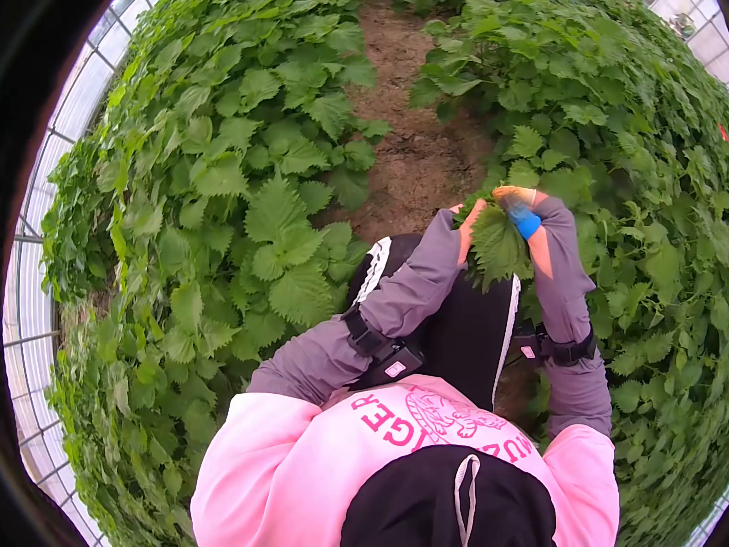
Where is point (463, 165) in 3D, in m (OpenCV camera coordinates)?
(0.307, -0.341, 0.799)

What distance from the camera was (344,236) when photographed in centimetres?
56.1

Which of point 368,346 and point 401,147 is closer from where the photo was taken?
point 368,346

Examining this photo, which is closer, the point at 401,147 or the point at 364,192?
the point at 364,192

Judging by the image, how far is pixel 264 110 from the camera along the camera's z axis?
0.57m

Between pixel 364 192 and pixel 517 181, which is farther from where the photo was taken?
pixel 364 192

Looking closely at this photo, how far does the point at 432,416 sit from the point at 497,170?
64.3 cm

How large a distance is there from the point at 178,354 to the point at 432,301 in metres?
0.39

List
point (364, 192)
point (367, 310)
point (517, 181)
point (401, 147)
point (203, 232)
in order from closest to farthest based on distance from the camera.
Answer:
point (367, 310) < point (203, 232) < point (517, 181) < point (364, 192) < point (401, 147)

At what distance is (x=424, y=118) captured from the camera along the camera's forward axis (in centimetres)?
83.9

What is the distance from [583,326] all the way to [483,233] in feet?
0.52

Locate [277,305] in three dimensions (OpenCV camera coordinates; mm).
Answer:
(-130, 48, 404)

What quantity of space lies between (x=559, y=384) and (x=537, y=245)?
185 mm

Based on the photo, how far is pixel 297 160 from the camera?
1.493ft

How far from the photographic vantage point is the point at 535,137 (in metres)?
0.46

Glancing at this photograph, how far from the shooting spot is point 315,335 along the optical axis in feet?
1.05

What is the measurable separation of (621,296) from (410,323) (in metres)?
0.37

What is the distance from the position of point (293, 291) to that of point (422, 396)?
23.6 centimetres

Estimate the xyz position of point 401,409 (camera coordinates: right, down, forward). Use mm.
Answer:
(33, 128, 240)

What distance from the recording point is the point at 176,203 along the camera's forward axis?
0.48 metres

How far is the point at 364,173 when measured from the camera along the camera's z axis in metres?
0.63

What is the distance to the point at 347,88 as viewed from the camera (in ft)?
2.69

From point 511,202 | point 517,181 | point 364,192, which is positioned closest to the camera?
point 511,202
